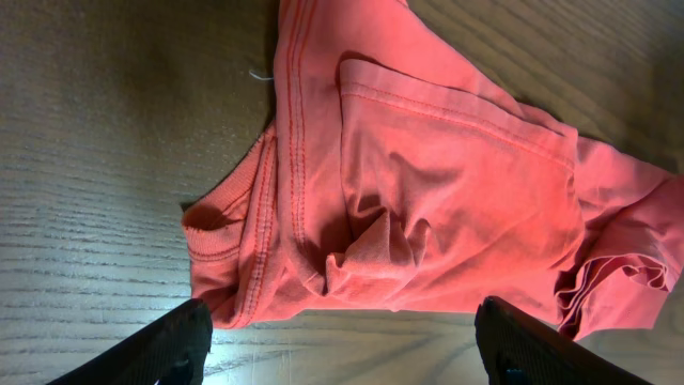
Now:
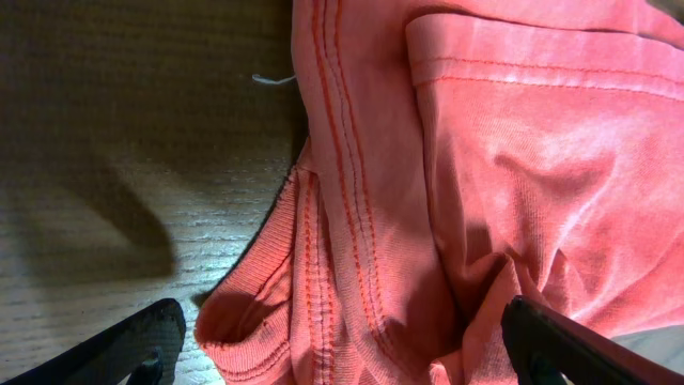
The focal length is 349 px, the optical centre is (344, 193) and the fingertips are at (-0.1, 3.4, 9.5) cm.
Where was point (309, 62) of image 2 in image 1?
[282, 70]
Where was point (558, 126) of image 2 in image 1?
[428, 139]
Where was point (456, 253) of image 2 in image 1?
[354, 201]
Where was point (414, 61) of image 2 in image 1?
[342, 82]
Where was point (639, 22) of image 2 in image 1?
[481, 90]
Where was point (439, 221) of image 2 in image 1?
[346, 180]
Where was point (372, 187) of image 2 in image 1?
[307, 148]
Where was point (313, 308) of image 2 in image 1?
[260, 223]
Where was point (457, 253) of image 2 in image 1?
[354, 201]
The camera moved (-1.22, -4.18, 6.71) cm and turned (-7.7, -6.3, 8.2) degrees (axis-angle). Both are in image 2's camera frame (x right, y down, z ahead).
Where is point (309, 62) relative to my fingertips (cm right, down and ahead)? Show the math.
Match in image 1: (282, 70)
Lens distortion: small
Corrected for the turn = (282, 70) rotated by (7.7, 6.3, -8.2) degrees = (298, 25)
Parallax in y = 25 − 62 = -37 px
Pixels from centre = 25 − 193 = -168 px
Depth = (focal length × move down − pixels from centre × move ahead) / parallax = (349 × (-4.18) − (-168) × 6.71) / (-37) = (-1458.82 − (-1127.28)) / (-37) = -331.54 / (-37) = 9.0 cm
Right of the camera = (x − centre x) × depth / focal length = (309 − 344) × 9.0 / 349 = -0.9 cm
Down from the camera = (y − centre y) × depth / focal length = (62 − 193) × 9.0 / 349 = -3.4 cm
Offset = (right, down, depth) − fingertips = (-0.9, -3.4, 9.0) − (-0.1, 3.4, 9.5) = (-0.8, -6.8, -0.5) cm
Between the fingers? no
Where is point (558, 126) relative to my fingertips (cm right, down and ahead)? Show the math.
Match in image 1: (428, 139)
Lens distortion: small
Corrected for the turn = (428, 139) rotated by (7.7, 6.3, -8.2) degrees = (461, 72)
Parallax in x = 461 − 558 = -97 px
Pixels from centre = 461 − 344 = 117 px
Depth = (focal length × move right − pixels from centre × move ahead) / parallax = (349 × (-1.22) − 117 × 6.71) / (-97) = (-425.78 − 785.07) / (-97) = -1210.85 / (-97) = 12.5 cm
Right of the camera = (x − centre x) × depth / focal length = (558 − 344) × 12.5 / 349 = 7.7 cm
Down from the camera = (y − centre y) × depth / focal length = (126 − 193) × 12.5 / 349 = -2.4 cm
Offset = (right, down, depth) − fingertips = (7.7, -2.4, 12.5) − (-0.1, 3.4, 9.5) = (7.8, -5.8, 3.0) cm
Between the fingers? no
